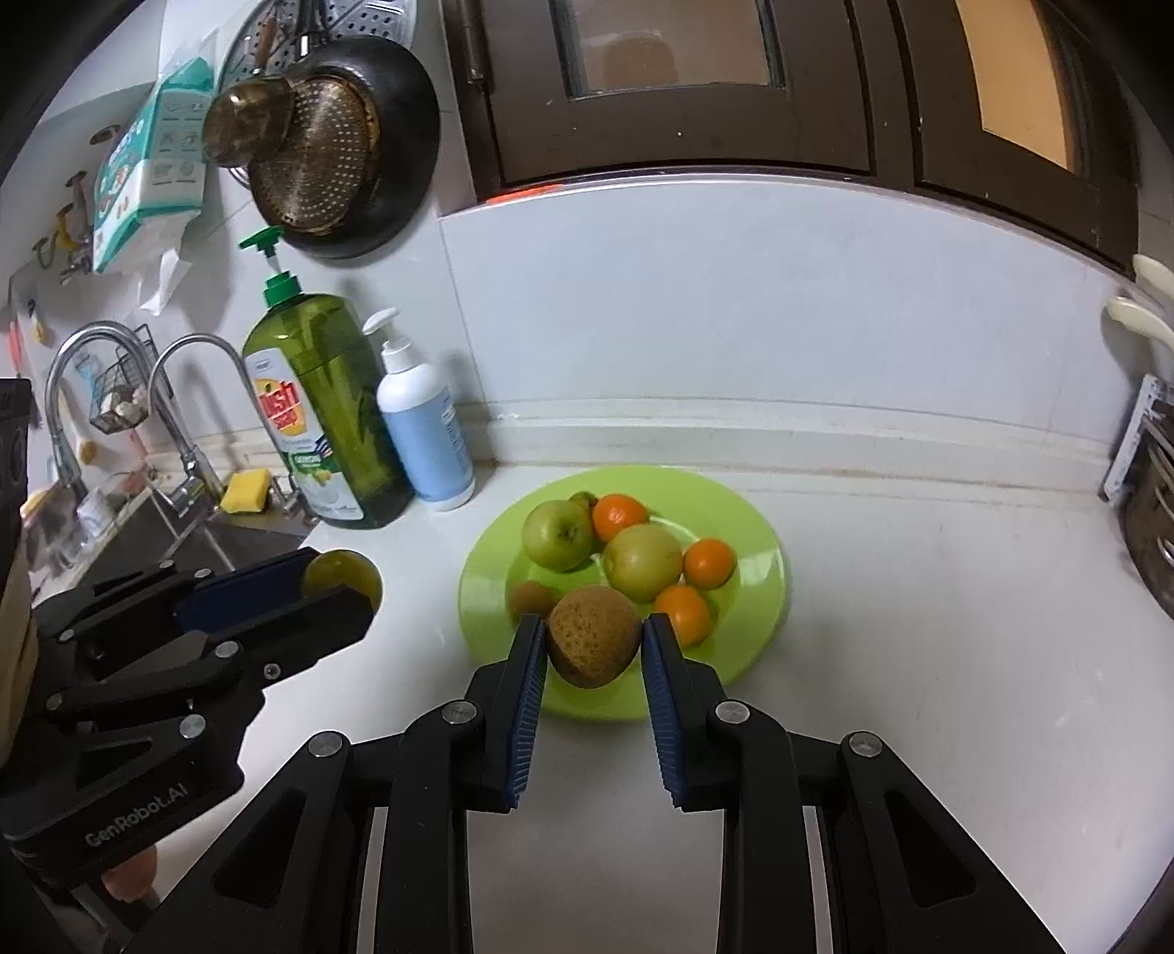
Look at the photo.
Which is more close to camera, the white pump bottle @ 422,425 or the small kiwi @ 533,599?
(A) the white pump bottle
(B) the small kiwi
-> B
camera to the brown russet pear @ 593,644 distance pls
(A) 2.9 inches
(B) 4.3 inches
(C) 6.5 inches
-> B
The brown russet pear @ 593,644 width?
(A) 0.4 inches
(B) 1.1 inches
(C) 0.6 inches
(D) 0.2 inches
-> B
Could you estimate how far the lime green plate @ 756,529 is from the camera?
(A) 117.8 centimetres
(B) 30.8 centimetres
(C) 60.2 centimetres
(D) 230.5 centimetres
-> B
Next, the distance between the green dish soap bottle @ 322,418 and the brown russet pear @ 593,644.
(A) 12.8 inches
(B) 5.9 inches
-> A
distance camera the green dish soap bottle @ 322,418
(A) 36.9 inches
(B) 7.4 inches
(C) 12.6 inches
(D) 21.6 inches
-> C
